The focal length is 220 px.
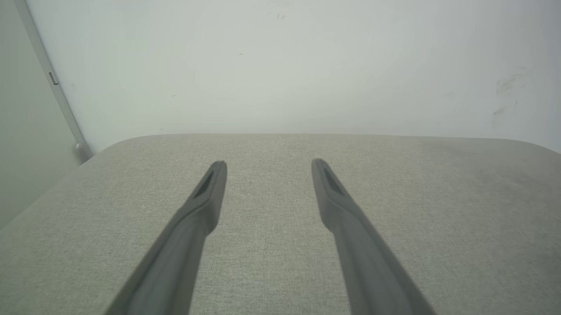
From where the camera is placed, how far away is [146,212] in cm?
28.1

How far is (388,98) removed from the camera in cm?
66.8

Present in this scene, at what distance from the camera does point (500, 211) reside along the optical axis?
0.285 metres

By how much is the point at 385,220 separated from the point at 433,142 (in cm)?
32.4

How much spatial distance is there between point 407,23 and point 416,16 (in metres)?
0.027

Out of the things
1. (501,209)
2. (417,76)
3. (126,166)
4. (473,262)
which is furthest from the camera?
(417,76)

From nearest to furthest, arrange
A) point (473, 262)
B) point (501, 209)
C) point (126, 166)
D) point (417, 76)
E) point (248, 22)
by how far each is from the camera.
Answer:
point (473, 262) < point (501, 209) < point (126, 166) < point (248, 22) < point (417, 76)

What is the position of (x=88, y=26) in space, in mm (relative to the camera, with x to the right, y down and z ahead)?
(-514, -336, 552)

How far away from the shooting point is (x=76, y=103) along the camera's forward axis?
0.663 meters

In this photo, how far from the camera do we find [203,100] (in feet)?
2.183

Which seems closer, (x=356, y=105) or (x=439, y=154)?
(x=439, y=154)

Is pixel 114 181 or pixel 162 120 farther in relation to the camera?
pixel 162 120

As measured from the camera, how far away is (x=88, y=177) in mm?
358

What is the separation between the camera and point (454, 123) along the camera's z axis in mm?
716

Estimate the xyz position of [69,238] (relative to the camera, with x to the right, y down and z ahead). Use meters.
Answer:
(-0.253, 0.107, 0.246)

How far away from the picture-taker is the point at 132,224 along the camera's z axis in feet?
0.866

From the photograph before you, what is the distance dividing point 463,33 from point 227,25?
65.7 centimetres

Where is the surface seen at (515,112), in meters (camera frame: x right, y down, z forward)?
(0.814, -0.132, 0.696)

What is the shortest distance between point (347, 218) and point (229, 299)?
0.183 meters

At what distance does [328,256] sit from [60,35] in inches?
33.80

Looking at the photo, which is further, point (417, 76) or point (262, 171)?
point (417, 76)

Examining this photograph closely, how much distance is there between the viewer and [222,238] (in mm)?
248

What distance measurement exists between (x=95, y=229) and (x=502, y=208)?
55.1 centimetres
